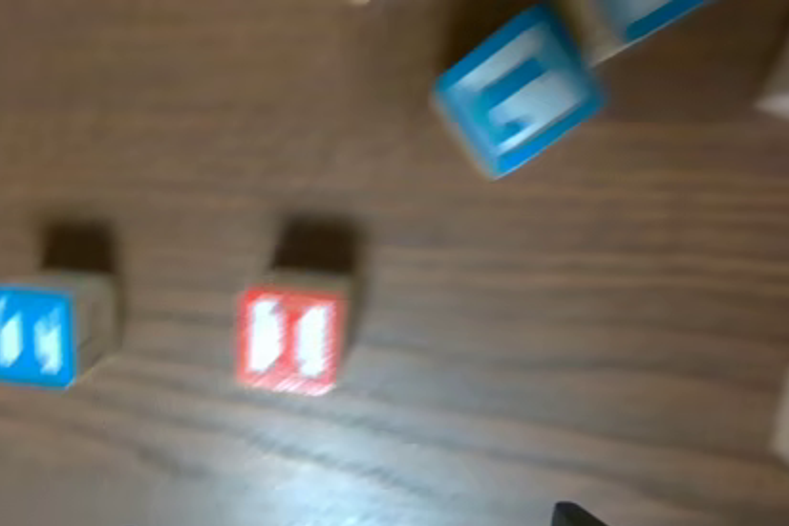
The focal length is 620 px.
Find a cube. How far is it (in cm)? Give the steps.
Position in the image: (516, 94)
Opposite edges: (481, 44), (552, 142)
Size in pixels = sqrt((552 - 481)^2 + (142 - 44)^2) = 121 px
Actual size: about 3.0 cm
Distance from the camera = focal length * actual size / size in pixels = 620 * 3.0 / 121 = 15.4 cm
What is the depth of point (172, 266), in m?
0.213
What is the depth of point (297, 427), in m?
0.221
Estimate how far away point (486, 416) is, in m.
0.209
